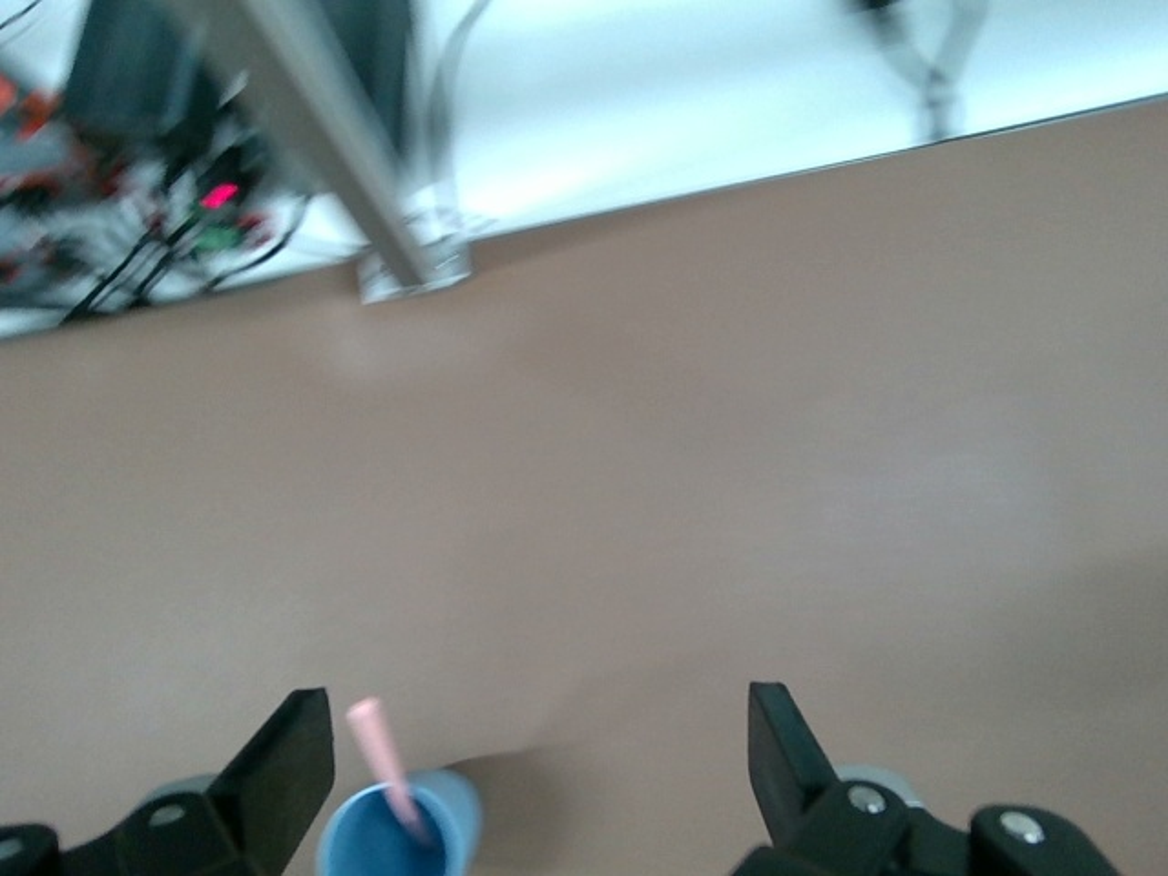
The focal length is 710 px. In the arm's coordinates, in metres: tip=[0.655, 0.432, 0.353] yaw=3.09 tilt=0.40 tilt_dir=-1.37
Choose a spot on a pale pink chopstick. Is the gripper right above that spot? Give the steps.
Pale pink chopstick: pixel (367, 716)
Going straight down, the gripper lands at: (622, 656)
Offset right in the image ≈ -0.117 m
Offset up in the image ≈ -0.023 m
Image right, in the arm's axes = (cos(yaw), sin(yaw)) = (cos(3.09), sin(3.09)) = (-0.999, 0.052)
Image up, in the arm's axes = (-sin(yaw), cos(yaw)) = (-0.052, -0.999)
Move = offset right * image right + offset up * image up = -0.117 * (-0.999, 0.052) + (-0.023) * (-0.052, -0.999) = (0.118, 0.017) m
Target = tip + move = (0.655, 0.432) + (0.118, 0.017) = (0.773, 0.449) m
Distance to move = sqrt(0.118^2 + 0.017^2) = 0.119 m
Lined up (within 0.02 m)? 0.119 >= 0.02, so no
